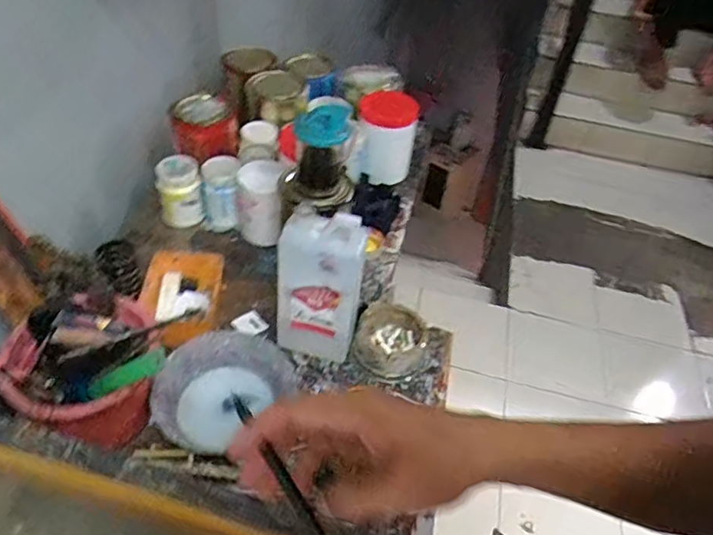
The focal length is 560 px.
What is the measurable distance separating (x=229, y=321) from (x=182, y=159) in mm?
279

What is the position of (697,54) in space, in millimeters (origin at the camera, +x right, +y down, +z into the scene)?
(1298, -811, 2173)

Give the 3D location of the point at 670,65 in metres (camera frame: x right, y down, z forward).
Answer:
(1.216, -0.783, 2.208)

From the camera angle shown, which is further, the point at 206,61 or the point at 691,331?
the point at 691,331

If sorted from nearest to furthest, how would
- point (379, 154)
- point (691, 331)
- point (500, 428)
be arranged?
point (500, 428)
point (379, 154)
point (691, 331)

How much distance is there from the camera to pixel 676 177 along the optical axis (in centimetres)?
223.8

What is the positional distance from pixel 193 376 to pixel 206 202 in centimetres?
32.4

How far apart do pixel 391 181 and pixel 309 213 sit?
1.490 ft

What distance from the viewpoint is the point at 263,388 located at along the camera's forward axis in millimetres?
696

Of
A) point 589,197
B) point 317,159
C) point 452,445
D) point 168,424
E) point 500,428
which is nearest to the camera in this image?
point 452,445

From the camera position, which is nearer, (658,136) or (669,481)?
(669,481)

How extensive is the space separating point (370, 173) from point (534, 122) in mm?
1917

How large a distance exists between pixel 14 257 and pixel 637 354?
71.29 inches

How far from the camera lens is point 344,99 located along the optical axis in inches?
40.43

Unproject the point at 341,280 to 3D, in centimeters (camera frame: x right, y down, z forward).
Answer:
(-1.7, 1.5, 65.0)

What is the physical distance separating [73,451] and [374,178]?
0.68 metres

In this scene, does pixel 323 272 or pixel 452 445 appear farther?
pixel 323 272

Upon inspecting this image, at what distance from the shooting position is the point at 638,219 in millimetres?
2230

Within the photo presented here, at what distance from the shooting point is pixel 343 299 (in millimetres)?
668

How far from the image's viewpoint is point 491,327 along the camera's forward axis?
75.67 inches

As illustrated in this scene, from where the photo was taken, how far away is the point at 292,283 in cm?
66.3

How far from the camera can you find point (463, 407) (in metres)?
1.73

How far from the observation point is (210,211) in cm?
90.3
